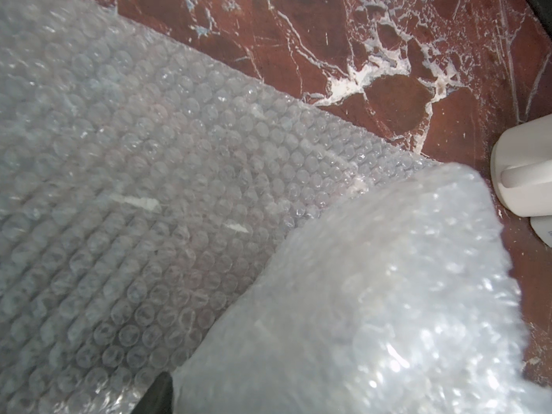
<question>For the quickest grab of the bubble wrap @ [94, 179], should the gripper parked at the right or left edge of the picture be used?
[A] left
[B] right</question>
<answer>[A] left</answer>
<question>If the goal is to get the bubble wrap @ [94, 179] farther from the photo's vertical midline, should I tap its left or right side?
[A] left
[B] right</question>
<answer>[B] right</answer>
